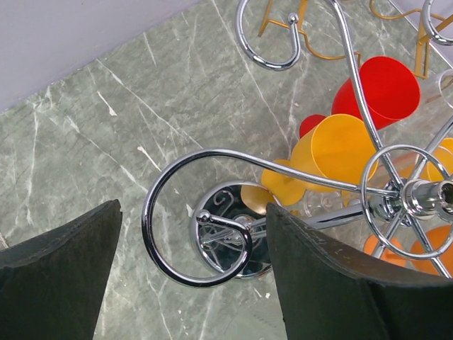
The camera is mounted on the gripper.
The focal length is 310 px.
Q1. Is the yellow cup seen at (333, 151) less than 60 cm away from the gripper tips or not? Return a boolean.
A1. True

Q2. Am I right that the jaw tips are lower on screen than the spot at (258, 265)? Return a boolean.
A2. False

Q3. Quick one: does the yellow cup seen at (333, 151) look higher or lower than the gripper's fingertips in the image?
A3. Higher

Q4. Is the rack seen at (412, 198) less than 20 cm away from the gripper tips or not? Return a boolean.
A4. True

